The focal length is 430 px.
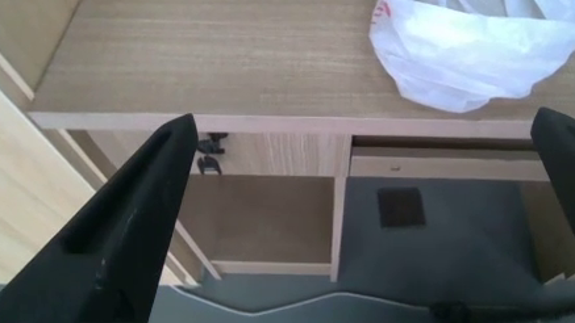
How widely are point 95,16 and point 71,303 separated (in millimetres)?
505

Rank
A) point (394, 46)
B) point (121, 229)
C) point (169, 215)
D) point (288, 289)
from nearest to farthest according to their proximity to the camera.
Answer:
point (121, 229), point (169, 215), point (394, 46), point (288, 289)

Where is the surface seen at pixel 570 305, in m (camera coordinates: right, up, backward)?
(0.661, -0.337, -0.984)

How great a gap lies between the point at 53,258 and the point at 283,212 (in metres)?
0.950

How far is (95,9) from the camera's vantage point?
0.513m

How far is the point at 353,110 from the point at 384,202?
0.760m

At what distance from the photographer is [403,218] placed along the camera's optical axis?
111.3 centimetres

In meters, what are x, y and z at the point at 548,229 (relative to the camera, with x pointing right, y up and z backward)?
(0.606, -0.159, -0.978)

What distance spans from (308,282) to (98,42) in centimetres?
75.3

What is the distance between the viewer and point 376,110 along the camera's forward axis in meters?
0.419

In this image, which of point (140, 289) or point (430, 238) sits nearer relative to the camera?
point (140, 289)

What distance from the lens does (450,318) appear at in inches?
38.66

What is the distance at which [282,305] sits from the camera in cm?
103.4

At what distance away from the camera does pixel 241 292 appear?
3.469ft

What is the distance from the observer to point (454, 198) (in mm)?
1136

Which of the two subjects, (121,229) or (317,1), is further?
(317,1)

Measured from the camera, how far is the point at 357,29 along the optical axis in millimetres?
478

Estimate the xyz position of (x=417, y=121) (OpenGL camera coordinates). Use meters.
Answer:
(0.126, 0.038, -0.414)

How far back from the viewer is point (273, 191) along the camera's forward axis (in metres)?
1.059

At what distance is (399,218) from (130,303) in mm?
1077

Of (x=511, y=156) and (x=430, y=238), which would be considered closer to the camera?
(x=511, y=156)

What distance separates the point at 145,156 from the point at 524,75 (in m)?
0.381

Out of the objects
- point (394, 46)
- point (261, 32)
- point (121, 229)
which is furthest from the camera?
point (261, 32)
